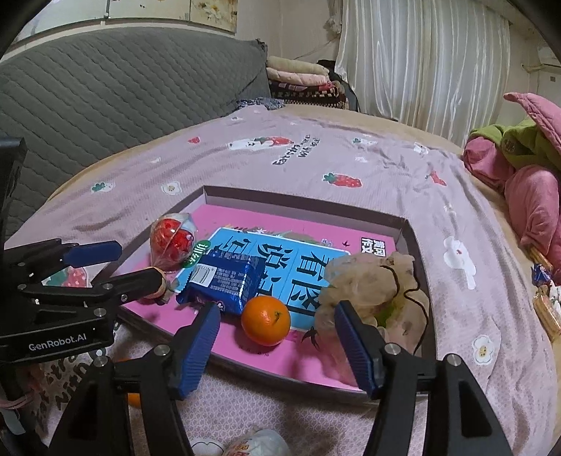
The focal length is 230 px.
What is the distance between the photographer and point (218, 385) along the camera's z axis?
128mm

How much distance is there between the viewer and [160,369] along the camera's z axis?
2.28 inches

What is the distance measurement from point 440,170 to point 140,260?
2.338 ft

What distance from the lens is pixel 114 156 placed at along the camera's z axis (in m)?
0.57

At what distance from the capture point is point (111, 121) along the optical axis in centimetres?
55.2

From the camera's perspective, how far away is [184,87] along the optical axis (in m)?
0.83

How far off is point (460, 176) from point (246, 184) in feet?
1.95

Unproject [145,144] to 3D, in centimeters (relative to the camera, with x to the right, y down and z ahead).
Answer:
(-49.7, -32.3, 68.9)

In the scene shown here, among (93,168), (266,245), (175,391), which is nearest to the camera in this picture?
(175,391)

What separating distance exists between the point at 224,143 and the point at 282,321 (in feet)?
1.76

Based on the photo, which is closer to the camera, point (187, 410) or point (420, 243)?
point (187, 410)

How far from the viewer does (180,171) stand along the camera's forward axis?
1.373 feet

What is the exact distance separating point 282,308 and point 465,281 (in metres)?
0.23

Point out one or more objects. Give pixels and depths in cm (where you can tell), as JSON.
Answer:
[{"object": "orange", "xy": [266, 321], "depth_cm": 14.2}, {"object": "wrapped packet", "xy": [259, 449]}, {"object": "grey padded headboard", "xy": [116, 89], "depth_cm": 52.6}]

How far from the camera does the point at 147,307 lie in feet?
0.58

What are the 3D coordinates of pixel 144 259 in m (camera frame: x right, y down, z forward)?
(-0.160, 0.034, 0.229)

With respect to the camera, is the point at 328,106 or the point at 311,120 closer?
the point at 311,120

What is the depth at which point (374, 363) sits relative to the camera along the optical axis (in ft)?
0.21
